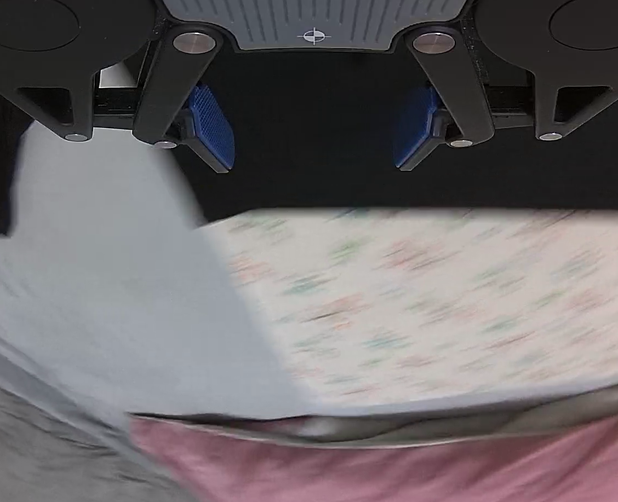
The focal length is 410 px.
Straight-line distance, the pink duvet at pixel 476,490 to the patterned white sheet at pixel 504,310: 0.369 m.
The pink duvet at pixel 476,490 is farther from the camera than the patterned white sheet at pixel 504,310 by 0.159 m.
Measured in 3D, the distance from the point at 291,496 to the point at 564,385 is 0.490 m.
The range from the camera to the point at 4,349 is 0.529 m.
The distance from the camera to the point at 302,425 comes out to 0.627 m.
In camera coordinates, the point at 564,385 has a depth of 0.521 m.
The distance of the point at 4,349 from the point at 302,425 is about 0.527 m.
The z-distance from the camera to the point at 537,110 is 0.072 m.
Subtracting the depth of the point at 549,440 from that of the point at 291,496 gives 0.093 m.
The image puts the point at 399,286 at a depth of 0.354 m.
